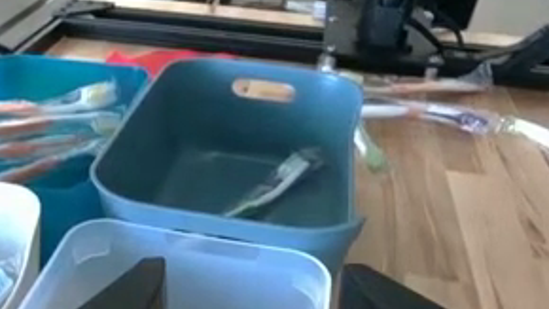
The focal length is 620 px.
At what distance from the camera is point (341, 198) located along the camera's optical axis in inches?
16.72

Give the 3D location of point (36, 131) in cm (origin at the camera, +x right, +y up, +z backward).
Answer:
(-16.7, 1.6, -41.5)

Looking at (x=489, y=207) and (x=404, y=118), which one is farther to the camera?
(x=404, y=118)

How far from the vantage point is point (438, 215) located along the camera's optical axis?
45.7 centimetres

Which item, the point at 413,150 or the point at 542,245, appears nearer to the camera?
the point at 542,245

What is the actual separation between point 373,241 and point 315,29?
39.7 centimetres

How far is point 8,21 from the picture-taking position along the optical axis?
10.513 ft

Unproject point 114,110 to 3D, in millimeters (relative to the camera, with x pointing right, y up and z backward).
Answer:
(-124, 34, -466)

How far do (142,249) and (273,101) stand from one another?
0.202 meters

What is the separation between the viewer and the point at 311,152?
0.477 metres

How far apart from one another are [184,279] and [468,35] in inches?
22.65

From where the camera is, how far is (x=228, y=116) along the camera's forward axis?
0.478 metres

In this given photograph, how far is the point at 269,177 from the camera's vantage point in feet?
1.502

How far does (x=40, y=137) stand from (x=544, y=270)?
1.146 feet

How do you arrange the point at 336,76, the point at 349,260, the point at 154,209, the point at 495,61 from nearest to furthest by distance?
the point at 154,209
the point at 349,260
the point at 336,76
the point at 495,61

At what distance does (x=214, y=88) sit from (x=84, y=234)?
0.674 ft

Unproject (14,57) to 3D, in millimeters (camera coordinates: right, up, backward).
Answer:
(-207, 77, -470)

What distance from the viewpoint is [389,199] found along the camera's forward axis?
0.468 metres

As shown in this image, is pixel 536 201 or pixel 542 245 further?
pixel 536 201

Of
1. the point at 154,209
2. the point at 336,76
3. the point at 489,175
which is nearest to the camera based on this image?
the point at 154,209

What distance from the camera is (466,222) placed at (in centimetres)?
45.3

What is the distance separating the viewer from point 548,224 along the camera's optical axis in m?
0.461

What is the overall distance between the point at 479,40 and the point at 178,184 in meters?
0.461
